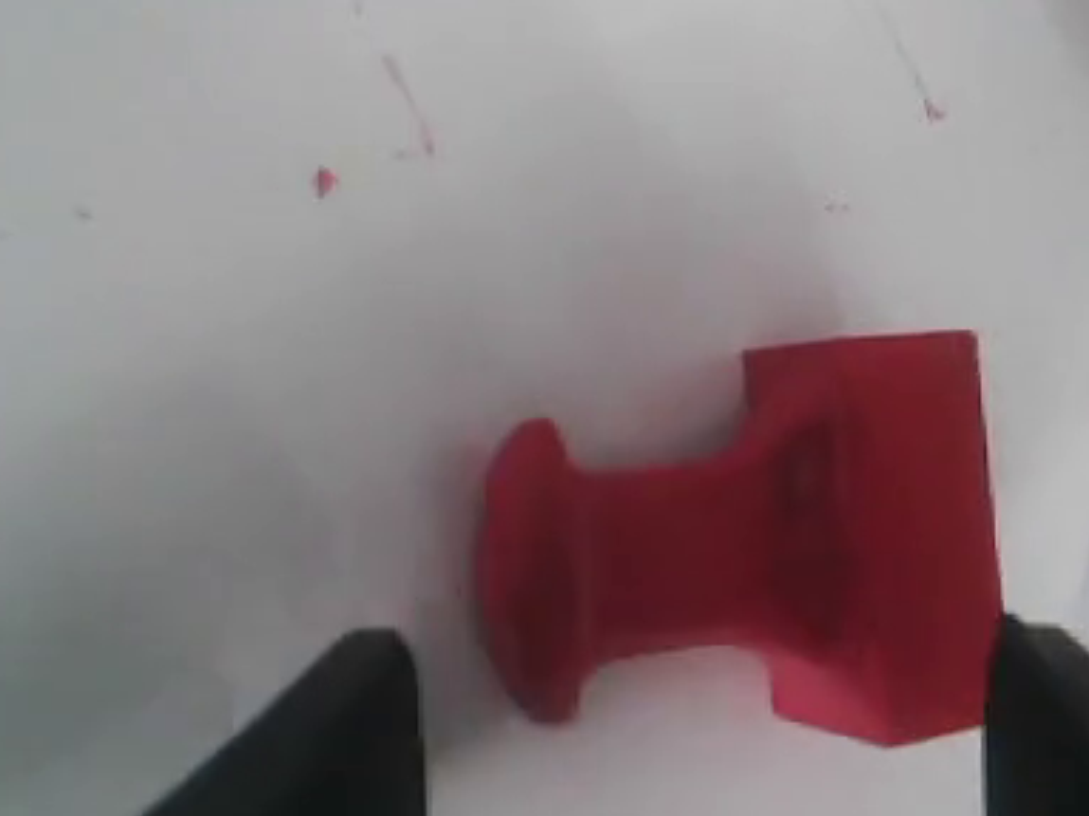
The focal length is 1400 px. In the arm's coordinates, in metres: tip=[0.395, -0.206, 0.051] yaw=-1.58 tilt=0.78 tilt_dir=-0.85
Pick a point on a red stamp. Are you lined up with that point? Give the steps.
Red stamp: pixel (760, 547)
Going straight down, the gripper lands at: (537, 698)
Error right in the image ≈ 0.025 m
Error up in the image ≈ 0.015 m
Image right, in the arm's axes = (cos(yaw), sin(yaw)) = (cos(-1.58), sin(-1.58)) = (-0.009, -1.000)
Image up, in the arm's axes = (-sin(yaw), cos(yaw)) = (1.000, -0.009)
Move = error right × image right + error up × image up = 0.025 × (-0.009, -1.000) + 0.015 × (1.000, -0.009) = (0.015, -0.025) m
New position = tip + move = (0.395, -0.206) + (0.015, -0.025) = (0.410, -0.231) m
Distance to move = √(0.015² + (-0.025)²) = 0.029 m
Lined up (within 0.02 m)? 0.029 ≥ 0.02, so no
